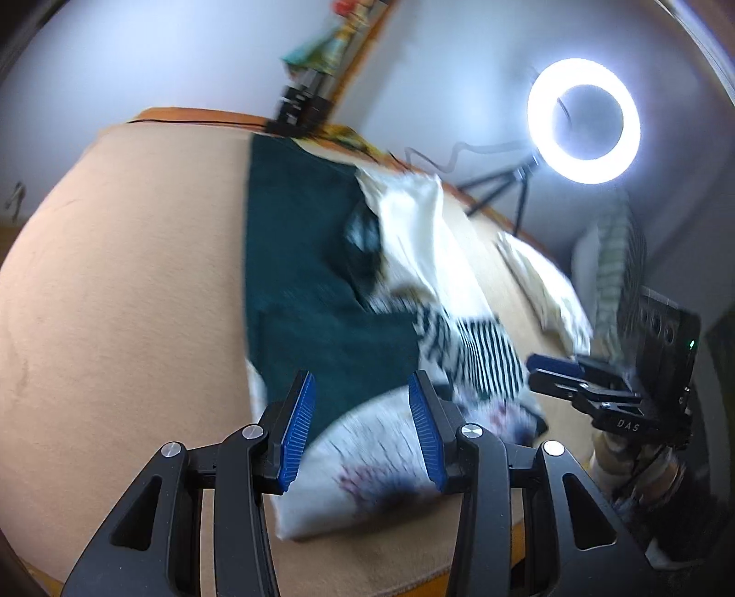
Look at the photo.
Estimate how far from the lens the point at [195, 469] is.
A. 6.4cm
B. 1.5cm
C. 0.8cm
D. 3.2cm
A. 6.4cm
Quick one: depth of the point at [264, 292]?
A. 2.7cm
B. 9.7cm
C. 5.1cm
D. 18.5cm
D. 18.5cm
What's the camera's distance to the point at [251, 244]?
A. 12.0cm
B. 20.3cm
B. 20.3cm
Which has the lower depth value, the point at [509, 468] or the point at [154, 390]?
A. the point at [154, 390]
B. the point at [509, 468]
B. the point at [509, 468]
